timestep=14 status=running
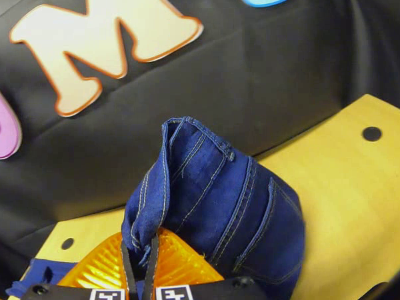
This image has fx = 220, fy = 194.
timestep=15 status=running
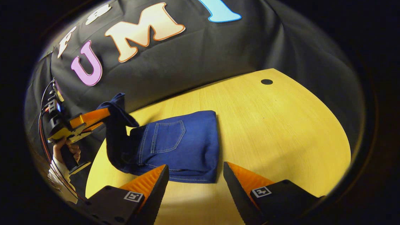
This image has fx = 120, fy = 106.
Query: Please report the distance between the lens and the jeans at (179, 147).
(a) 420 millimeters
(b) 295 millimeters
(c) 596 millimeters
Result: (b) 295 millimeters
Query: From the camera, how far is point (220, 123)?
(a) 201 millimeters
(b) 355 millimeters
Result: (b) 355 millimeters
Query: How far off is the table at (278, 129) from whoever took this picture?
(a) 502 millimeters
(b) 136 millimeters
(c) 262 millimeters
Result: (c) 262 millimeters
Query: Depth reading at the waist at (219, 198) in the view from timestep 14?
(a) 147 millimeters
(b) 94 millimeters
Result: (a) 147 millimeters
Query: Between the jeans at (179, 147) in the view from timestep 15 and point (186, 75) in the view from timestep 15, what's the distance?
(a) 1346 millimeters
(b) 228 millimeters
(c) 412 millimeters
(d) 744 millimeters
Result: (c) 412 millimeters
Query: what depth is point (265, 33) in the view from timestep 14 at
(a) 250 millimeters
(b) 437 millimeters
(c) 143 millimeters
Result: (b) 437 millimeters
